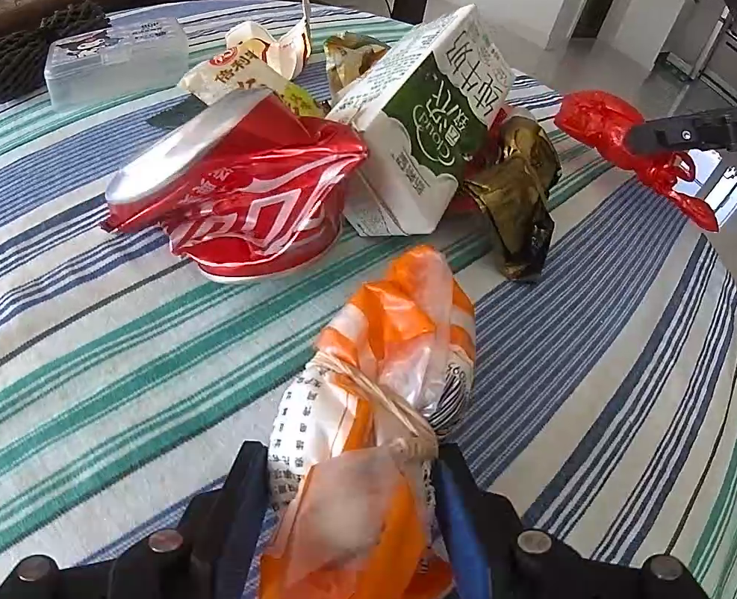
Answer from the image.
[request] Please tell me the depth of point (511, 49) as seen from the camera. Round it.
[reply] Measured from the camera, point (511, 49) is 183 centimeters away.
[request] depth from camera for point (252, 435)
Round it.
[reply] The estimated depth of point (252, 435) from the camera is 13 centimeters.
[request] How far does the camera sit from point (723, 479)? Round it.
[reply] Relative to the camera, point (723, 479) sits at a depth of 15 centimeters.
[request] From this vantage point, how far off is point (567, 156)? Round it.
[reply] Seen from the camera, point (567, 156) lies at a depth of 28 centimeters.
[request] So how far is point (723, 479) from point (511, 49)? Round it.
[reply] As the crow flies, point (723, 479) to point (511, 49) is 215 centimeters.
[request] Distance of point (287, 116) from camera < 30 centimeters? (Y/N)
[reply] Y
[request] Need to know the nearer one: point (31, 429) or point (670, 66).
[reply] Of point (31, 429) and point (670, 66), the lower depth value goes to point (31, 429).
